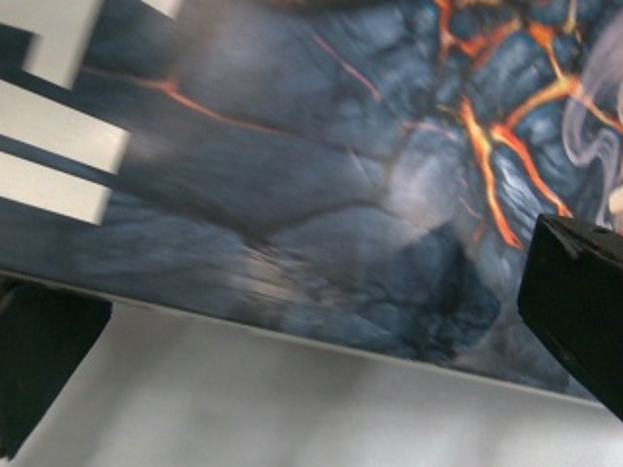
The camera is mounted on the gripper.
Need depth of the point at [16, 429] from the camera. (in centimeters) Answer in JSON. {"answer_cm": 6.4}
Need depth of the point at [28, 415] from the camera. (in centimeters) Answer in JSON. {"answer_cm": 6.7}
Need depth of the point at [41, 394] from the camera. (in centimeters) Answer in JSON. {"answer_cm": 7.0}
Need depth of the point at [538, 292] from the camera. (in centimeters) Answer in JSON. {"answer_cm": 8.3}
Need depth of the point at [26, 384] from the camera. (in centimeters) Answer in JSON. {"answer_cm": 6.6}
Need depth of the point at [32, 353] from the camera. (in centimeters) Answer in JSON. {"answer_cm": 6.7}
